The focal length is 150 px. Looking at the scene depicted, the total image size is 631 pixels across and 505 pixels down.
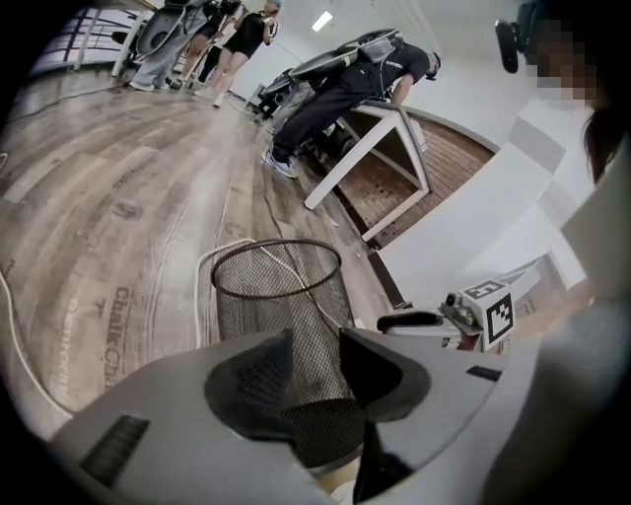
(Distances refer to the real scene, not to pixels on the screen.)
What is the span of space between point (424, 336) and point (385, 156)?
1809 millimetres

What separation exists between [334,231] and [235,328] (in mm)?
845

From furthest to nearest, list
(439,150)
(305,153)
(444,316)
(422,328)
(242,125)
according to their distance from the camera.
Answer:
(305,153) → (242,125) → (439,150) → (444,316) → (422,328)

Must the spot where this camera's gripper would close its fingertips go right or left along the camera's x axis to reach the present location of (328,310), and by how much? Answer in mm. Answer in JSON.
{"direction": "right", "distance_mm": 35}

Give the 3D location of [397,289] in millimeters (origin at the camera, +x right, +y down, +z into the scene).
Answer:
(553, 251, 915)

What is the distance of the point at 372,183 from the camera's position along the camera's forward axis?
1.51m

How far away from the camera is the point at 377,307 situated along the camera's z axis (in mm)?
749

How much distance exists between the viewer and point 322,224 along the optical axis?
92.1cm

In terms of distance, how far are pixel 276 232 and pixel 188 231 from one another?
299 millimetres

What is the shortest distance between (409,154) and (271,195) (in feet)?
2.88

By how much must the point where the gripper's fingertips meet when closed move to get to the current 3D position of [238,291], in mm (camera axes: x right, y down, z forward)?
(-188, 37, 205)

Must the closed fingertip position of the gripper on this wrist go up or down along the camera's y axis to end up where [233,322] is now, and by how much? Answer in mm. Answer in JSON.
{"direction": "down", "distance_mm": 90}

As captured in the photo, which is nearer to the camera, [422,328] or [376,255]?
[422,328]

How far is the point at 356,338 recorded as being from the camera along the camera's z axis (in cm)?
8.1

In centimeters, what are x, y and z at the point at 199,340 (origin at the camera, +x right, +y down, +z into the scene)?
(-20.6, 15.7, 19.9)

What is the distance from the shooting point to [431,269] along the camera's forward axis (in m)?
0.84

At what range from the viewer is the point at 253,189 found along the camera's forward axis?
61.9 centimetres

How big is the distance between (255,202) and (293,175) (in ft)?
2.10

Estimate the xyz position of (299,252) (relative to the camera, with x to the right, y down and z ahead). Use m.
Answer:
(-0.065, 0.002, 0.570)

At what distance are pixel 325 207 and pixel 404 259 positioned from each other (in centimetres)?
73.7

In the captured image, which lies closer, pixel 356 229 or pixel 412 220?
pixel 412 220

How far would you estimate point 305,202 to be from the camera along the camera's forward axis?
90.6 centimetres

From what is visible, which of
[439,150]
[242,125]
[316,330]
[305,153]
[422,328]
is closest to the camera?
[422,328]

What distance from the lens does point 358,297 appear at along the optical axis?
675 mm

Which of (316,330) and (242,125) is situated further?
(242,125)

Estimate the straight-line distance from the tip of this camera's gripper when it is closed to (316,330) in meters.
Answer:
0.33

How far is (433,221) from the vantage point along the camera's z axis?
2.832ft
